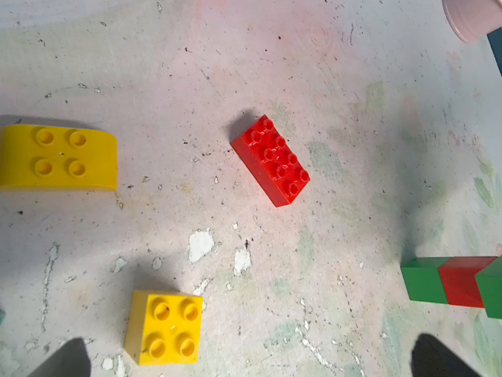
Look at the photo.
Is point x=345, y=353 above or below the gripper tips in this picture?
Below
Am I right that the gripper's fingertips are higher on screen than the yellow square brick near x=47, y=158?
No
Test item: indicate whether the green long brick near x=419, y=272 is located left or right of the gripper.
Right
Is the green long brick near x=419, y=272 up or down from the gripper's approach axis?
Down
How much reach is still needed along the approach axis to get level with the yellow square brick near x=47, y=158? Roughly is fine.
10 cm
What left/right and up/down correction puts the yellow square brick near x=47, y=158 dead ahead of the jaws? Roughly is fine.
Left: 11 cm; up: 1 cm
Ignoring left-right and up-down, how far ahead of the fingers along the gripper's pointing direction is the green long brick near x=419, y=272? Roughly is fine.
17 cm
